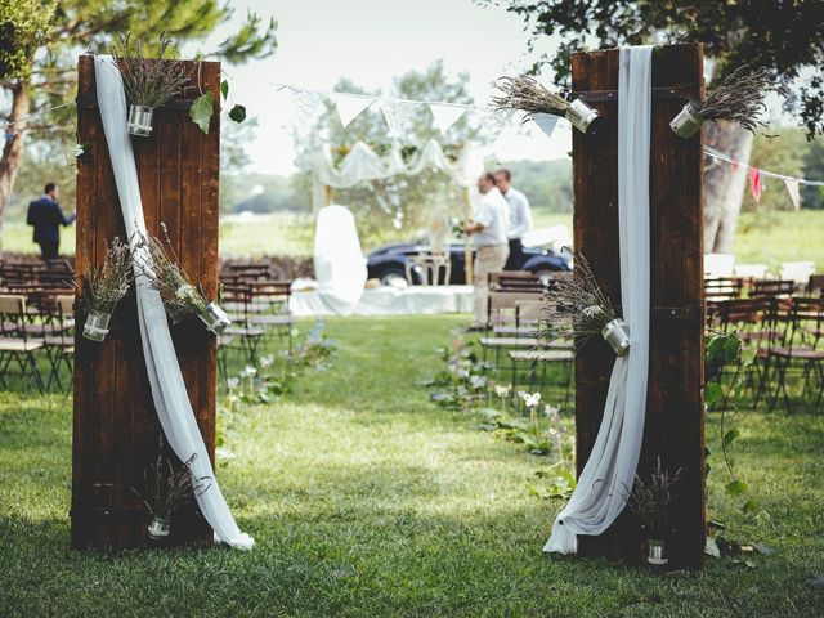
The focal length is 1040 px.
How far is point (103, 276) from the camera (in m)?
4.41
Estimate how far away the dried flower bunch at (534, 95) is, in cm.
455.9
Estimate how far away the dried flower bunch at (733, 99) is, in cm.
421.5
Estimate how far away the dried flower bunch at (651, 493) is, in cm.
434.0
